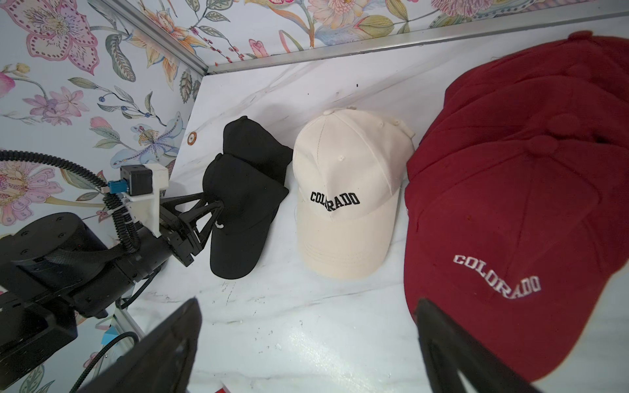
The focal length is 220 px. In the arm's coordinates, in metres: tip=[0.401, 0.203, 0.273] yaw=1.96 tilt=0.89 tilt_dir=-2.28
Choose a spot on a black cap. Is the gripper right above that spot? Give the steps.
Black cap: pixel (252, 195)
Where the gripper would land: (397, 279)
Offset right in the picture ≈ -0.236 m
Offset up in the picture ≈ 0.131 m
Picture right, in the arm's axes = (cos(yaw), sin(yaw)) = (cos(1.96), sin(1.96)) = (-0.379, 0.925)
Picture up, in the arm's axes = (-sin(yaw), cos(yaw)) = (-0.925, -0.379)
Move = offset right × picture right + offset up × picture up = -0.236 × (-0.379, 0.925) + 0.131 × (-0.925, -0.379) = (-0.032, -0.268) m
Goal = tip + move = (0.401, 0.203) + (-0.032, -0.268) = (0.369, -0.065) m
Length of the move = √((-0.032)² + (-0.268)²) = 0.270 m
Lined up (within 0.02 m)? 0.270 ≥ 0.02, so no
